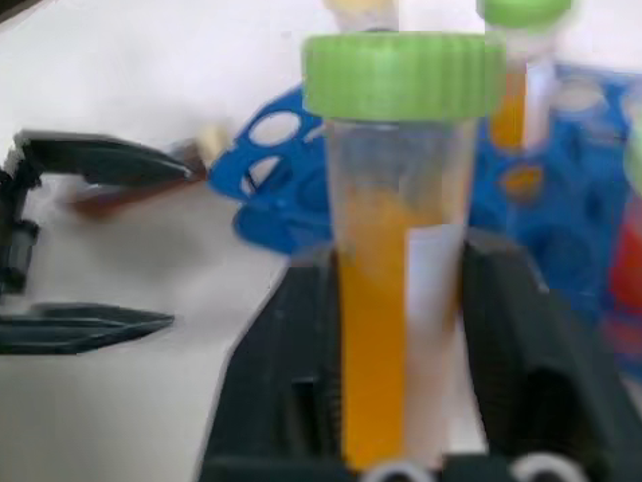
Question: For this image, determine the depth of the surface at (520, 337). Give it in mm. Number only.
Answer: 70

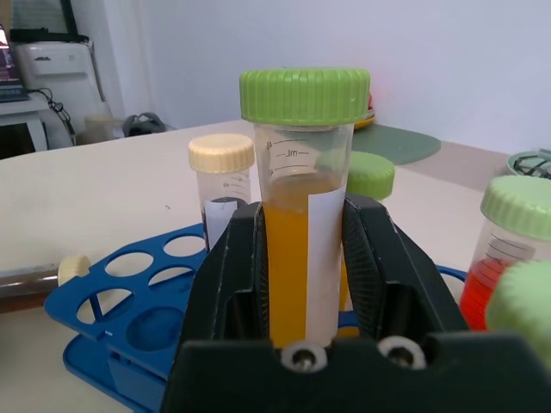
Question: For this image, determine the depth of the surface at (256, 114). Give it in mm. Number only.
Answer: 83

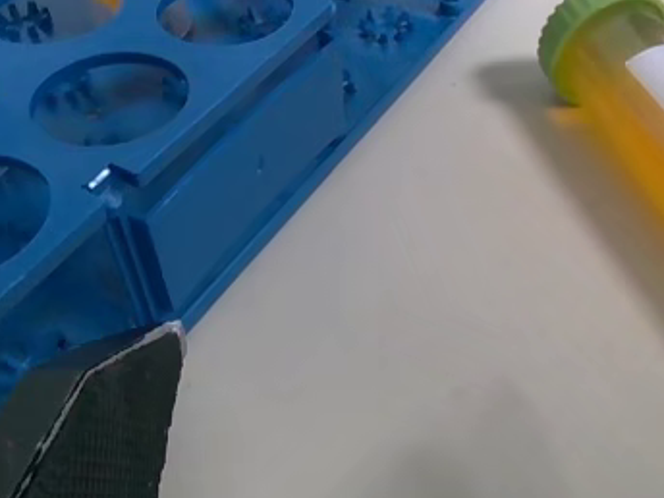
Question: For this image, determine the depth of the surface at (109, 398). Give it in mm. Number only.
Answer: 78

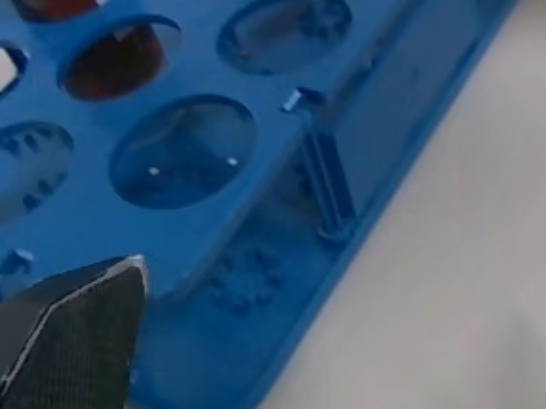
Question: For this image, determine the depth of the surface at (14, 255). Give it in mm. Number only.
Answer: 132

